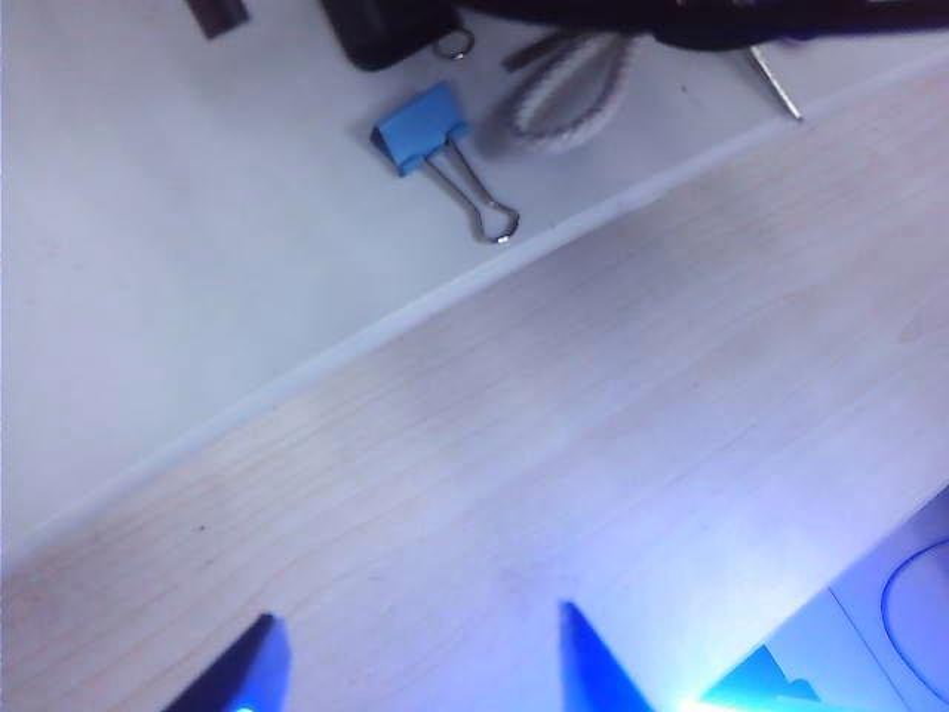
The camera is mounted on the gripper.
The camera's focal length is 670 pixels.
From the wrist camera view, how far is the blue clip located at (421,129) from the fingertips?
A) 0.07 m
B) 0.14 m
Answer: B) 0.14 m
